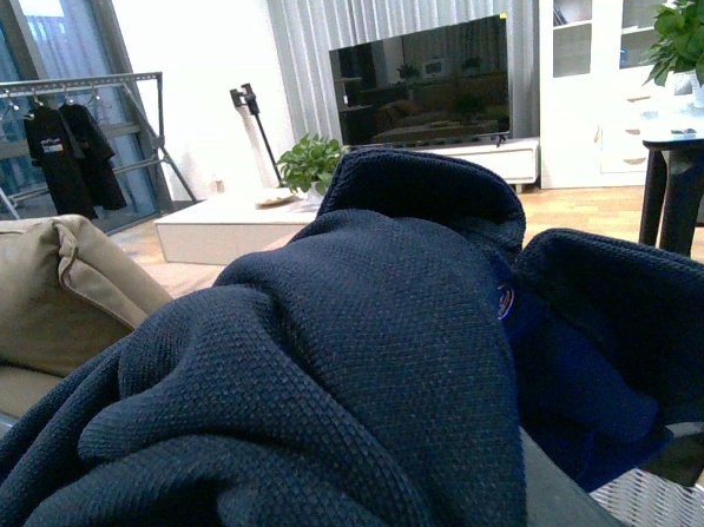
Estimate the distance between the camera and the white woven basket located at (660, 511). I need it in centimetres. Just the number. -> 54.0
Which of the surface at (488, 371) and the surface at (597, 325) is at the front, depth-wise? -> surface at (488, 371)
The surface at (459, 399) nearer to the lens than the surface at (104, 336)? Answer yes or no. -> yes
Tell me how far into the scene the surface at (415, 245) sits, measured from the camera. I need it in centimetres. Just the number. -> 7.7
